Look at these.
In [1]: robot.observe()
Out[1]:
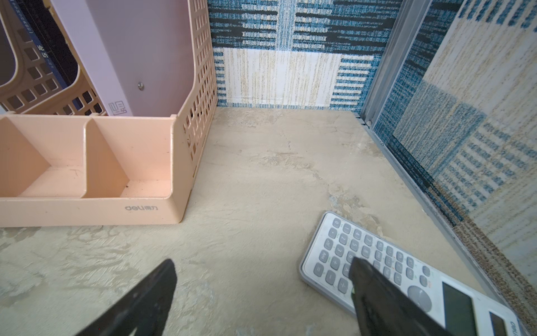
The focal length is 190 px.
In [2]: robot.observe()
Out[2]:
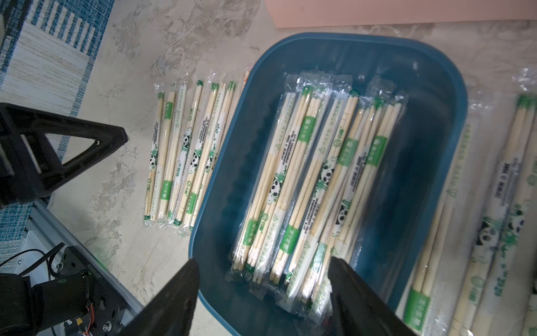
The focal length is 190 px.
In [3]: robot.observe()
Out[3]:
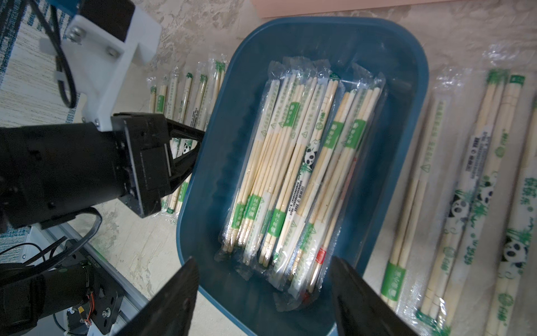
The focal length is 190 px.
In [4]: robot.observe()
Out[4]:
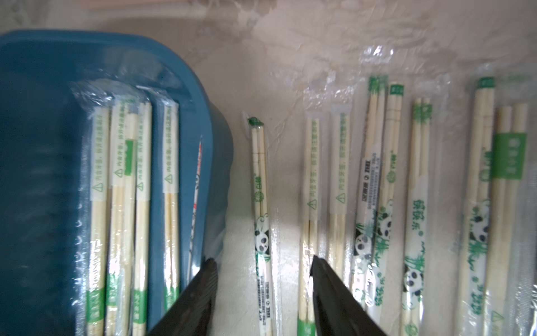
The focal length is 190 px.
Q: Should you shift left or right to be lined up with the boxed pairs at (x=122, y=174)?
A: left
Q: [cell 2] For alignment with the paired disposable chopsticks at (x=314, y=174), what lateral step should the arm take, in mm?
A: Roughly 51mm right for the paired disposable chopsticks at (x=314, y=174).
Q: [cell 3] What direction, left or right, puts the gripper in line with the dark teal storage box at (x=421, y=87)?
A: Right.
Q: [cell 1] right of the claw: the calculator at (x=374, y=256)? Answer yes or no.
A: yes
